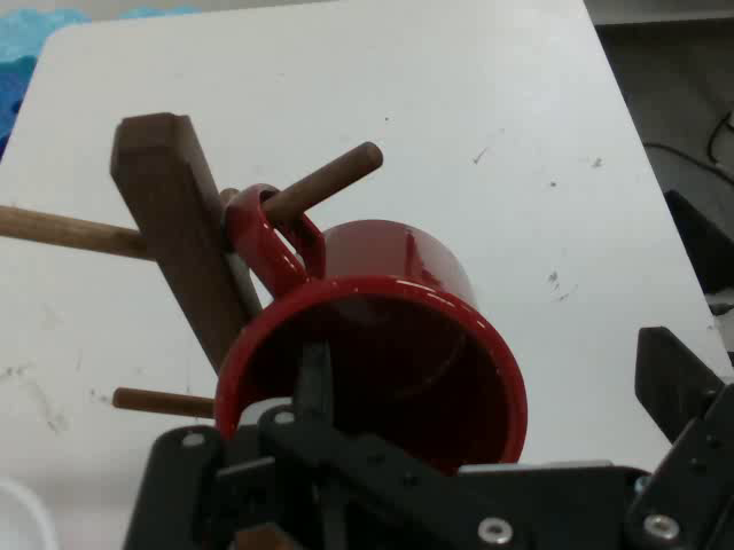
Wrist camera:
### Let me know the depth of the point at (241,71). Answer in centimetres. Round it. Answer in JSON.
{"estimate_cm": 70}

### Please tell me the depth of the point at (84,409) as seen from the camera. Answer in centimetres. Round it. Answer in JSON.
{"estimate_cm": 49}

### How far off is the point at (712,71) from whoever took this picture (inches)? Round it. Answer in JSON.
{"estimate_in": 57}

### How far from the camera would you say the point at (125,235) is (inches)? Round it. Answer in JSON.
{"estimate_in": 9}

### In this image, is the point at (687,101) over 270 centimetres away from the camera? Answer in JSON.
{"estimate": false}

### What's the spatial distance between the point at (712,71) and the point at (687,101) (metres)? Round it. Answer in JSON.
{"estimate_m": 0.11}

